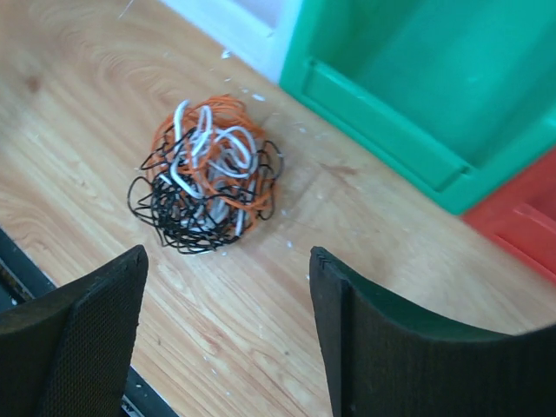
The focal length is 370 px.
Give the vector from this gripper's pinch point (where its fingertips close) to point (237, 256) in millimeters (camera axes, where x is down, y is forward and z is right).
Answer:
(14, 104, -8)

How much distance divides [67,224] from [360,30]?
0.837 ft

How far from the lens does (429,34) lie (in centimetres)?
22.8

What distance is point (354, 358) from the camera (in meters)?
0.092

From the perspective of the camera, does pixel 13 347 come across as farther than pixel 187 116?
No

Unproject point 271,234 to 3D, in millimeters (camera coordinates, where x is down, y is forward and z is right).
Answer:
(17, 248, -5)

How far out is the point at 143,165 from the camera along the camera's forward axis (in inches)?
10.49

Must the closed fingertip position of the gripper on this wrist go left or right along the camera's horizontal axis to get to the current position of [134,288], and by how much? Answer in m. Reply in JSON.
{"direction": "left", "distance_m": 0.030}

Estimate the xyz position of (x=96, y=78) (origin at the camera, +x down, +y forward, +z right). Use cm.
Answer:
(-10.2, 28.0, -14.2)

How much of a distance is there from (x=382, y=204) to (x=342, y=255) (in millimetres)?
40

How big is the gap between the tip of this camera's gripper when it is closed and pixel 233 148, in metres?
0.087

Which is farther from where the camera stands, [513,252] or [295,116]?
[295,116]

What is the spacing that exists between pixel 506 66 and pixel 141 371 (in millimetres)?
306

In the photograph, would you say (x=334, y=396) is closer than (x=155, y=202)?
Yes

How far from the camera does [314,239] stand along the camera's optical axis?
0.242 m

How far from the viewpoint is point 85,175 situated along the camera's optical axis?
0.280 m

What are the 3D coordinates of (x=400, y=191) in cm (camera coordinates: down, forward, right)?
(-1.0, 23.3, 7.3)

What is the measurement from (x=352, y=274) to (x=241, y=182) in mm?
119

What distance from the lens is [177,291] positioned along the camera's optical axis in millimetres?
261

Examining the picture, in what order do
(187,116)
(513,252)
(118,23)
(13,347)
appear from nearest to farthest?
1. (13,347)
2. (513,252)
3. (187,116)
4. (118,23)

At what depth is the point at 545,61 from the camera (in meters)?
0.215

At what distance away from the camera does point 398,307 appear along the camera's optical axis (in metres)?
0.089

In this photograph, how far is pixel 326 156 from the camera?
0.242 meters

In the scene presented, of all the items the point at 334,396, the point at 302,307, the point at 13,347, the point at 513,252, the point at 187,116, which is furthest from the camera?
the point at 302,307

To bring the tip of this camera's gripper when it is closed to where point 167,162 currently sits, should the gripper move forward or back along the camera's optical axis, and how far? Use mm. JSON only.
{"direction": "forward", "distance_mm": 67}

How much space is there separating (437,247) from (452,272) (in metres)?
0.016

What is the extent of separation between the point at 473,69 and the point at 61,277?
1.053ft
